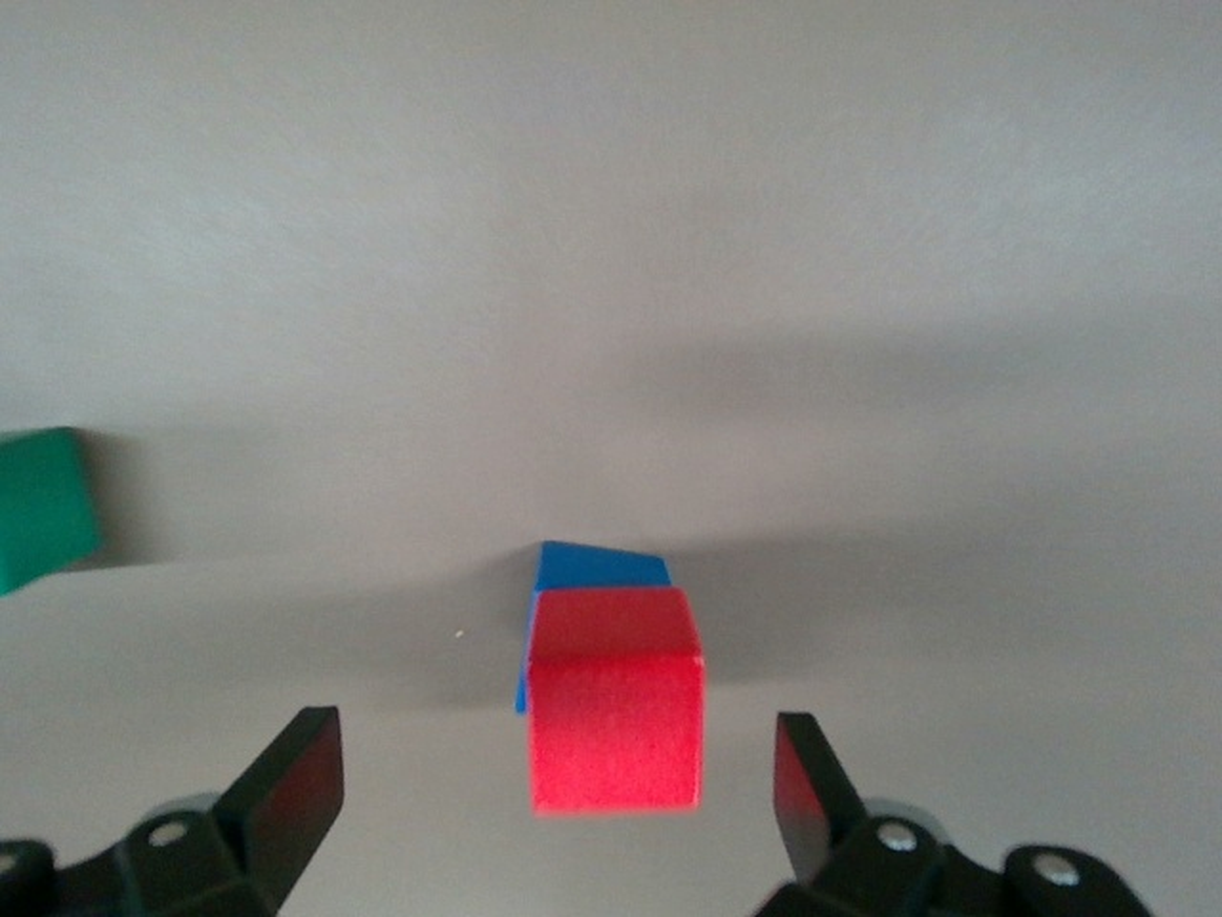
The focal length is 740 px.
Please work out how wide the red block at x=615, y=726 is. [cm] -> 4.8 cm or so.
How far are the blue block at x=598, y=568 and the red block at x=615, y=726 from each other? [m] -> ~0.081 m
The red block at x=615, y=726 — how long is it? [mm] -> Around 67 mm, longest side.
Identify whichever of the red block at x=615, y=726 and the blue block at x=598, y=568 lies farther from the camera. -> The blue block, by depth.
